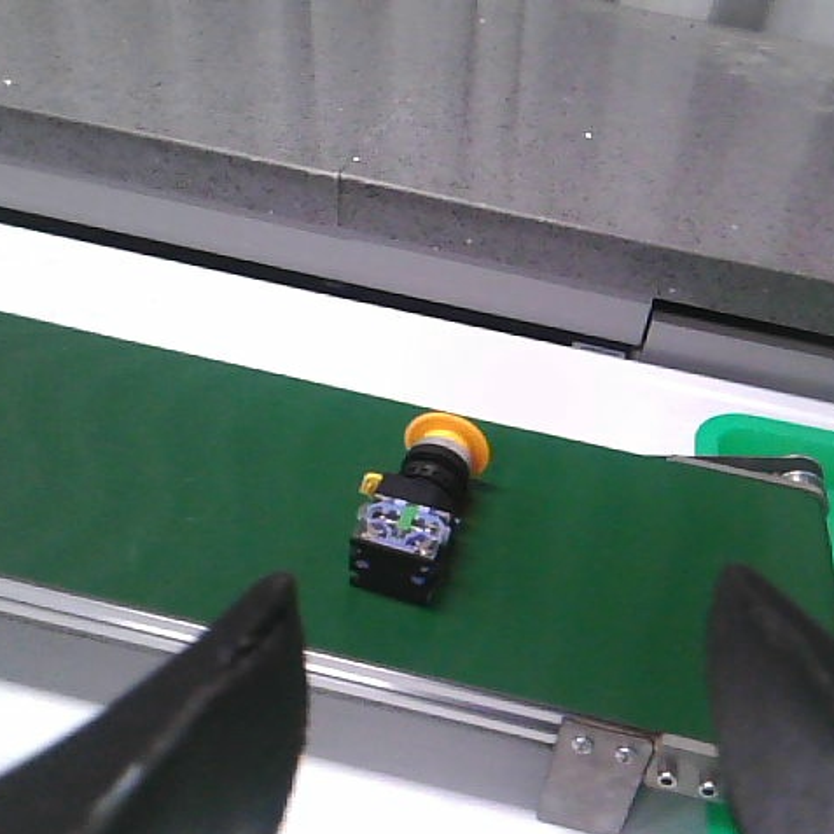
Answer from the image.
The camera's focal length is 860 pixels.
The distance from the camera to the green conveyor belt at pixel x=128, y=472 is thirty-six centimetres.
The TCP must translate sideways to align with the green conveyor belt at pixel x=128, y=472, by sixteen centimetres to the left.
